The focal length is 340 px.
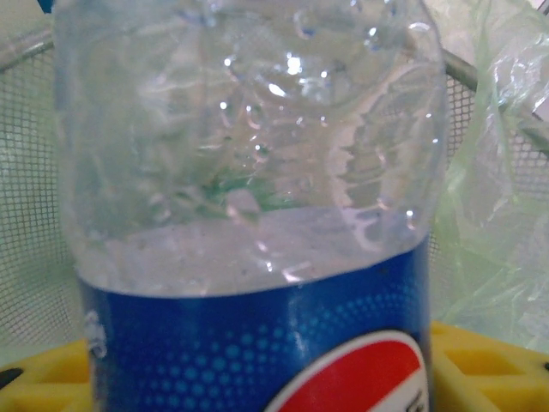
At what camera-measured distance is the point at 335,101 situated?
186 mm

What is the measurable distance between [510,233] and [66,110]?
0.194 metres

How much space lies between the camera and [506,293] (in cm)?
12.4

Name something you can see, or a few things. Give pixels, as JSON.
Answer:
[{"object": "held bottle", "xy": [257, 215]}]

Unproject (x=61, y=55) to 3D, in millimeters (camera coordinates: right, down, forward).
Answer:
(-93, -65, 145)

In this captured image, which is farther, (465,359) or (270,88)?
(270,88)

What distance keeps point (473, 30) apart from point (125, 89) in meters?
0.150

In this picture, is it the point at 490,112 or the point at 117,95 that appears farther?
the point at 117,95

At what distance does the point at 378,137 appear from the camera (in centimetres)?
18.6

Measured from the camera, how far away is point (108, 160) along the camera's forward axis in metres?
0.162

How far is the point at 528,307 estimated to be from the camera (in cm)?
11.8

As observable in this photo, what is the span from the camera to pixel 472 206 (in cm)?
13.5

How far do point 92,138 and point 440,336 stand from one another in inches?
6.29

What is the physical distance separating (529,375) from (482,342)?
12 millimetres

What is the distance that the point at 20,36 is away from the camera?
134mm

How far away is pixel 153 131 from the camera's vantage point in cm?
16.8

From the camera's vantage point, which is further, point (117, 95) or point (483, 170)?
point (117, 95)

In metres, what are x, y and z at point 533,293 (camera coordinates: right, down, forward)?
(0.091, 0.031, 0.118)
